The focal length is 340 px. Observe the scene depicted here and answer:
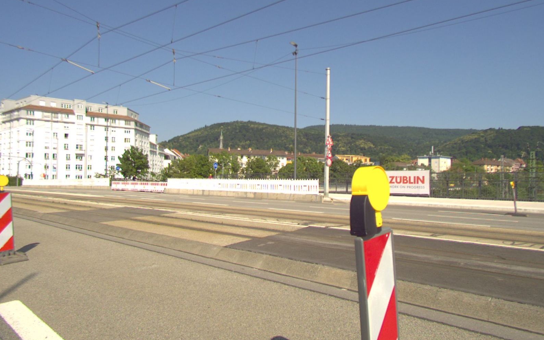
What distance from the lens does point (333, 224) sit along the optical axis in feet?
30.1

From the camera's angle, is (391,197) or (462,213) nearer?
(462,213)

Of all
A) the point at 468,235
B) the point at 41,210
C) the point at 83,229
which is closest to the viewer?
the point at 468,235

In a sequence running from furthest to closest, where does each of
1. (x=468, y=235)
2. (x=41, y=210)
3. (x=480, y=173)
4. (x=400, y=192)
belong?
(x=400, y=192) > (x=480, y=173) > (x=41, y=210) > (x=468, y=235)

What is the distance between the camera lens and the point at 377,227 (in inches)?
348

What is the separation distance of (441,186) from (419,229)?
736 inches

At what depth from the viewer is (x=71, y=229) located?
9.17m

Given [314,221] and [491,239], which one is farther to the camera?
[314,221]

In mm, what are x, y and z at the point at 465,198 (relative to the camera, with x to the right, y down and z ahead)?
(13440, 1903, 24122)

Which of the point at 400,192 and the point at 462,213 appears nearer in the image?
the point at 462,213

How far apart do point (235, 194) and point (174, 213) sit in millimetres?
15293

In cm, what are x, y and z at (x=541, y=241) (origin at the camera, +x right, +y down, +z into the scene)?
(527, 136, 684)

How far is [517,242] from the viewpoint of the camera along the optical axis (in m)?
6.75

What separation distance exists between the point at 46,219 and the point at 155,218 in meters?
3.77

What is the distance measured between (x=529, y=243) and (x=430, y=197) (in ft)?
66.4

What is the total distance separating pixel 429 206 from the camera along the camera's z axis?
817 inches

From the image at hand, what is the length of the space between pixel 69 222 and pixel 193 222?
12.7ft

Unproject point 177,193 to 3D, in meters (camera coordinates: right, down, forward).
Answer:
(-8.89, 2.13, 31.90)

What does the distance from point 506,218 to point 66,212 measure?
667 inches

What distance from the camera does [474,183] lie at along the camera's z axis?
23.7 metres

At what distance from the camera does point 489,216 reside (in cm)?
1503

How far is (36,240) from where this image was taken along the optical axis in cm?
777

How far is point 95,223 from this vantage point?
9.32 metres
